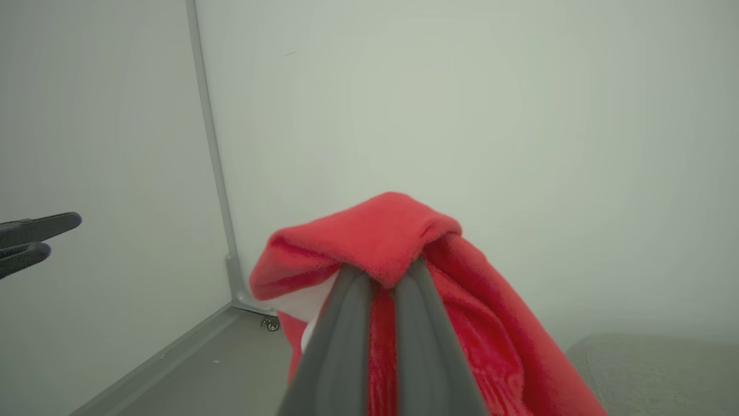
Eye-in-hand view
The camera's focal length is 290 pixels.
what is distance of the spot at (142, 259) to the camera about 765 millimetres
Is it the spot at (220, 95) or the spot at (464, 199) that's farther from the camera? the spot at (220, 95)
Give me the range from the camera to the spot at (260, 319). about 1077 millimetres
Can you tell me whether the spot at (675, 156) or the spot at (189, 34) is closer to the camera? the spot at (675, 156)
